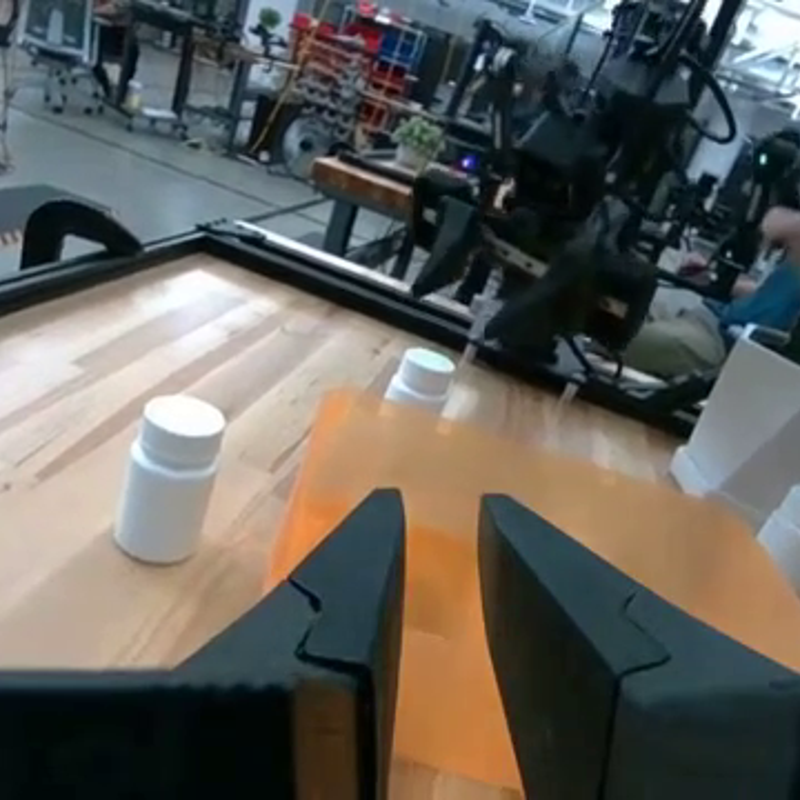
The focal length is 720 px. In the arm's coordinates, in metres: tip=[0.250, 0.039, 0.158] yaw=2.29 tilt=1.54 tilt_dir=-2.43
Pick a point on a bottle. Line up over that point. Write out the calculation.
Bottle: at (167, 490)
Going straight down, the gripper lands: below the picture
Gap right in the picture ≈ -0.073 m
Gap up in the picture ≈ 0.184 m
Picture right, in the arm's axes = (cos(yaw), sin(yaw)) = (cos(2.29), sin(2.29)) = (-0.659, 0.752)
Picture up, in the arm's axes = (-sin(yaw), cos(yaw)) = (-0.752, -0.659)
Move = gap right * picture right + gap up * picture up = -0.073 * (-0.659, 0.752) + 0.184 * (-0.752, -0.659) = (-0.090, -0.176) m
New position = tip + move = (0.250, 0.039) + (-0.090, -0.176) = (0.160, -0.137) m
Length of the move = sqrt((-0.090)^2 + (-0.176)^2) = 0.198 m
Lined up to begin with (within 0.02 m)? 0.198 >= 0.02, so no
